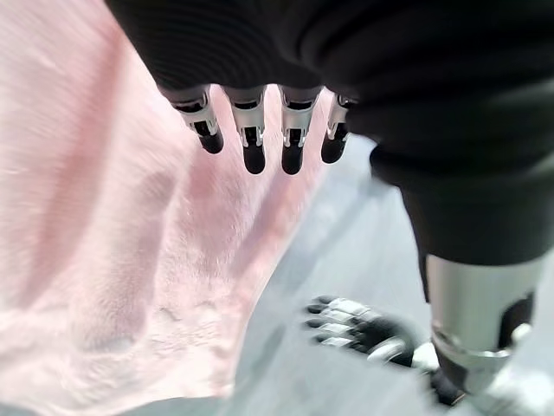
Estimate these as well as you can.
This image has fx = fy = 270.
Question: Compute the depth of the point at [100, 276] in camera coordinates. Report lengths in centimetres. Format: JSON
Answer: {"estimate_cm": 29.0}

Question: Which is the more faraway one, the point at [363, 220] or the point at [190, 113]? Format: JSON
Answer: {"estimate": "point at [363, 220]"}

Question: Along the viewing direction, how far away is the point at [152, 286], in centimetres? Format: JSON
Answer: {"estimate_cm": 31.5}

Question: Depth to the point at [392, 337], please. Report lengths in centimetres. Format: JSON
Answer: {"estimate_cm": 39.0}

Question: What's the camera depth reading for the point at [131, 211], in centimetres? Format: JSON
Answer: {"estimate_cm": 27.3}

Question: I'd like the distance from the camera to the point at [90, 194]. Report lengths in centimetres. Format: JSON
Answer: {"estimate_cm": 25.4}

